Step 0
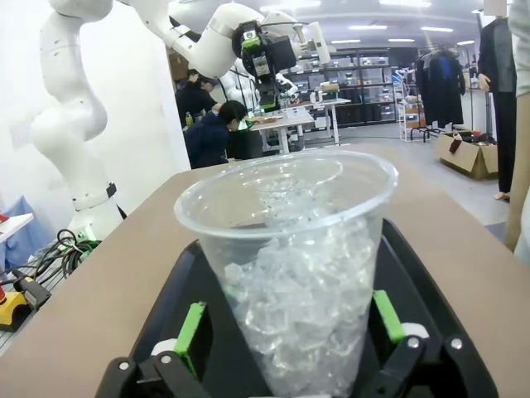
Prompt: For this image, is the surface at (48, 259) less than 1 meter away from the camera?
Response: yep

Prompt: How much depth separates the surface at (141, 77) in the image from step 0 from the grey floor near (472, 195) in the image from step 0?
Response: approx. 0.57 meters

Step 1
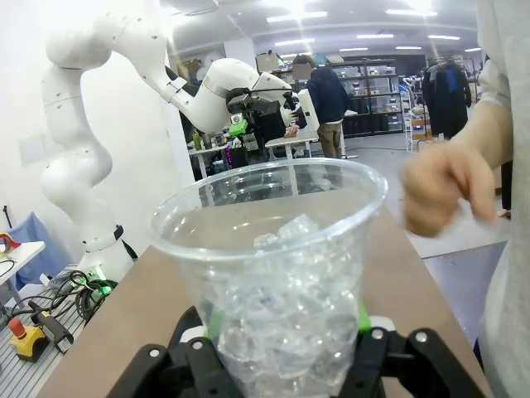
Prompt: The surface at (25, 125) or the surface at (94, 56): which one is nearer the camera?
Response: the surface at (94, 56)

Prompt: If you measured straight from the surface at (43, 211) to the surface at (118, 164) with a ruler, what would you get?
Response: approx. 0.93 meters

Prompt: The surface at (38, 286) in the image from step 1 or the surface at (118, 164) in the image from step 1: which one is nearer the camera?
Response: the surface at (38, 286) in the image from step 1

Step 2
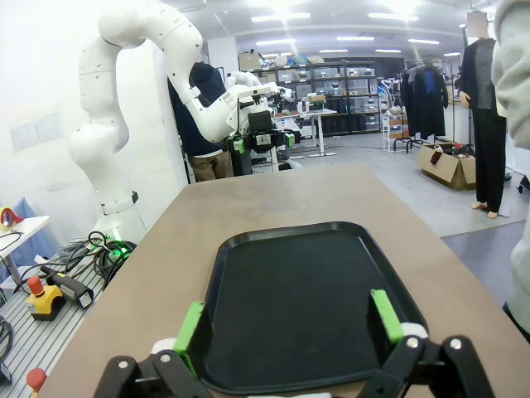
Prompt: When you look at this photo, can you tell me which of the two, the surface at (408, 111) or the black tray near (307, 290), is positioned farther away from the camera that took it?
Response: the surface at (408, 111)

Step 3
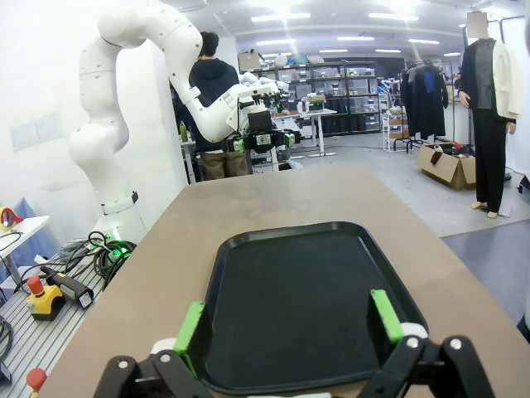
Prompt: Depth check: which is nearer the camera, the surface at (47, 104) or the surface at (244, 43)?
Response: the surface at (47, 104)

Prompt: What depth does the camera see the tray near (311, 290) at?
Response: approx. 0.38 meters

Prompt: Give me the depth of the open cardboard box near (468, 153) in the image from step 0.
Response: approx. 2.40 meters

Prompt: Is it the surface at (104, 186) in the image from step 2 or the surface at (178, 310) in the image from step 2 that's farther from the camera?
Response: the surface at (104, 186) in the image from step 2

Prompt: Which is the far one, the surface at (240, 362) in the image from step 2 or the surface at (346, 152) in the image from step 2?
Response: the surface at (346, 152) in the image from step 2

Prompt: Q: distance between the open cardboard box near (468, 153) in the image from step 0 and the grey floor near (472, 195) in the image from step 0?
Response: approx. 0.53 meters

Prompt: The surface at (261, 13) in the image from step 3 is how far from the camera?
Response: approx. 4.38 meters

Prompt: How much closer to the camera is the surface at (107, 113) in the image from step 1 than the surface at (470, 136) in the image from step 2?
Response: 1.71 meters

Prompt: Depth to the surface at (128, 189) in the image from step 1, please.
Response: approx. 1.88 meters

